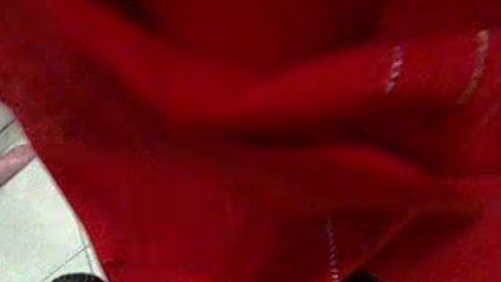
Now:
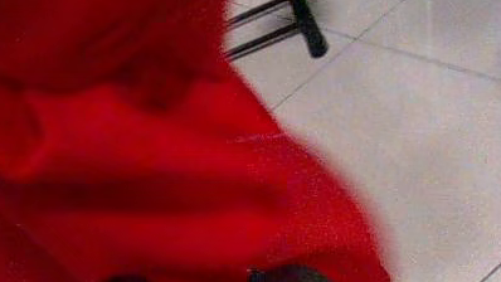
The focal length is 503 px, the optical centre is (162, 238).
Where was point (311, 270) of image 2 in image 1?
on the gripper
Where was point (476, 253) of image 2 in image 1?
out of view
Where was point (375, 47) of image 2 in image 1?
out of view
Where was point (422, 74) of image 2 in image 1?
out of view
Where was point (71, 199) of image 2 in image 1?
moved
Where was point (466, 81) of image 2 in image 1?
out of view
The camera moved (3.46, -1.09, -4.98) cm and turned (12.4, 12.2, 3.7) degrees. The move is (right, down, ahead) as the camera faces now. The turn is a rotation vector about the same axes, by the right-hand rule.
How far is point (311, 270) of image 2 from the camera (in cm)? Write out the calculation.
Match in image 1: it moves with the camera, so can't triangulate
Depth ≈ 8.7 cm
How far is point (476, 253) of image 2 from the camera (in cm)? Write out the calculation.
Match in image 1: out of view, so can't triangulate
Depth ≈ 69.7 cm
